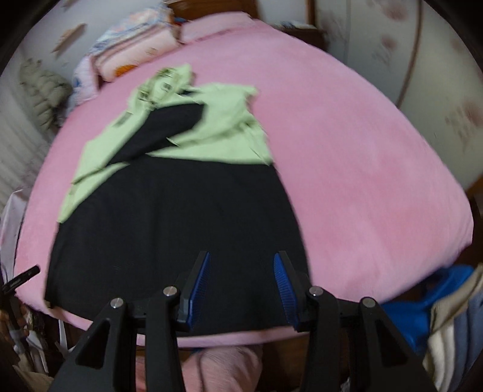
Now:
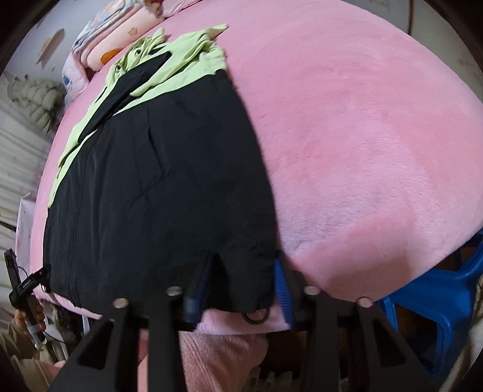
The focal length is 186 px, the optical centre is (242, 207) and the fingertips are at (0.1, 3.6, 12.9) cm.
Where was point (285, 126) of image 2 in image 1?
[315, 221]
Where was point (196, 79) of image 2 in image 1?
[250, 162]
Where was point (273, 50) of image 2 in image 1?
[307, 146]
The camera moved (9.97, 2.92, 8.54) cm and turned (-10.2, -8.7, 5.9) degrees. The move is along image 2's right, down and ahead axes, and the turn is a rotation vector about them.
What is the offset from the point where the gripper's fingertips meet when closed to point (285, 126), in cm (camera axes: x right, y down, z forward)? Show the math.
Same point in image 1: (315, 221)
Lens distortion: small
Without the rotation = (315, 221) rotated by (10.2, 8.7, -5.9) degrees = (350, 178)
Disparity in x = 350 - 285 = 65 px
Pixels from centre = 350 - 242 = 108 px
Depth = (focal length · move right - pixels from centre · move ahead) / disparity = (186 · 9.97 - 108 · 8.54) / 65 = (1854.42 - 922.32) / 65 = 932.1 / 65 = 14.3 cm
Right of the camera ≈ 3.5 cm
Down from the camera ≈ -6.8 cm
From the fingertips = (right, down, depth) - fingertips = (3.5, -6.8, 14.3) - (0.1, 3.6, 12.9) = (3.4, -10.4, 1.4) cm
If I closed now, would that point be between the fingertips? no
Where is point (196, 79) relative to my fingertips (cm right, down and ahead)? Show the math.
Same point in image 1: (250, 162)
Lens distortion: too large to triangulate
Depth by eye ≈ 19.1 cm
Right of the camera ≈ -5.9 cm
Down from the camera ≈ -16.4 cm
From the fingertips = (right, down, depth) - fingertips = (-5.9, -16.4, 19.1) - (0.1, 3.6, 12.9) = (-6.0, -20.0, 6.2) cm
If I closed now, would that point be between the fingertips? no
